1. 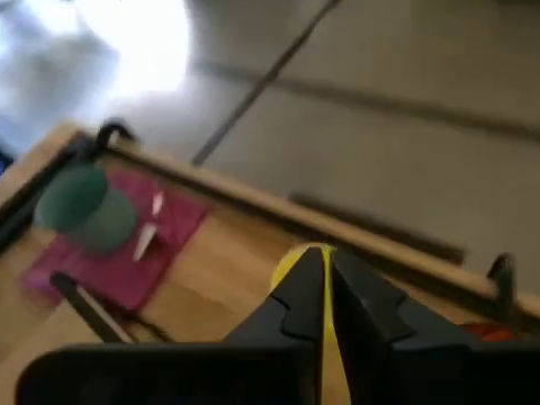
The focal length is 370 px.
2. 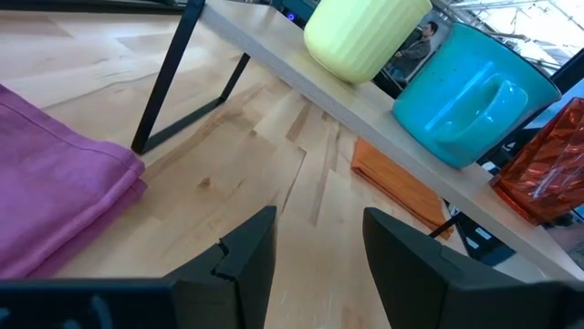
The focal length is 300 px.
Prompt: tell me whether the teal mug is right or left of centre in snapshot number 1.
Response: left

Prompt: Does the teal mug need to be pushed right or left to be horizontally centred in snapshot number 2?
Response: left

